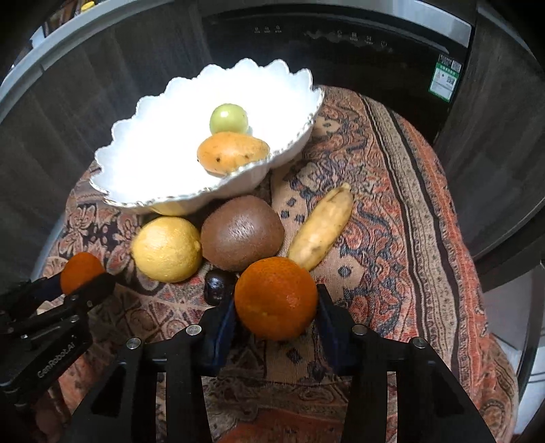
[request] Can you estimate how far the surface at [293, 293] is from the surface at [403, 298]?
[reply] I'd say 10.8cm.
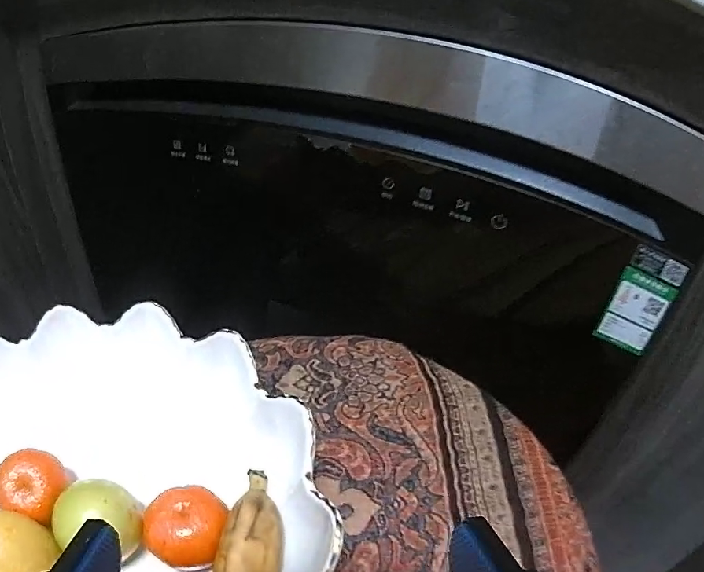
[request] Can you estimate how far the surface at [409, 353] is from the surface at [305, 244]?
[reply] I'd say 12.8cm.
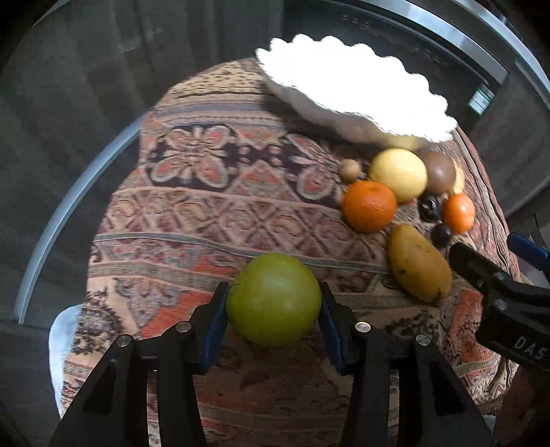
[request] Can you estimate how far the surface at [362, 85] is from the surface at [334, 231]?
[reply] I'd say 29.2cm.
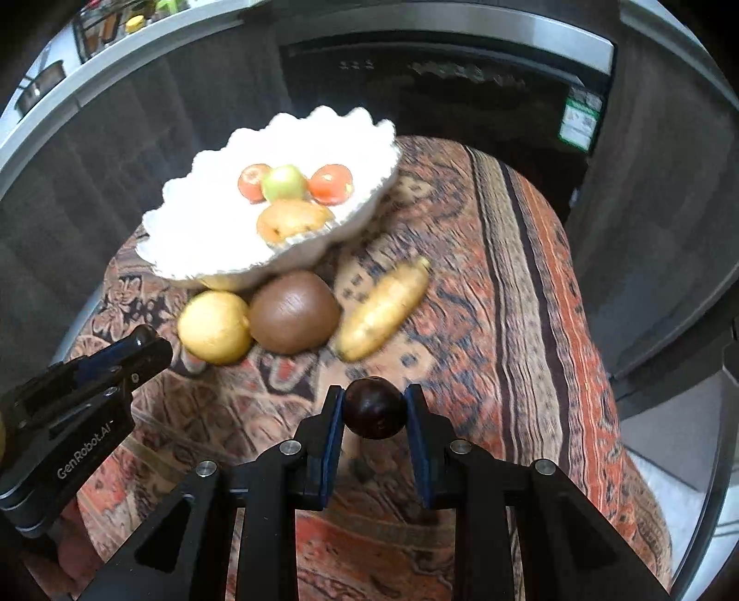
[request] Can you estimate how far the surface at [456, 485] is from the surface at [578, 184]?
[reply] I'd say 43.8cm.
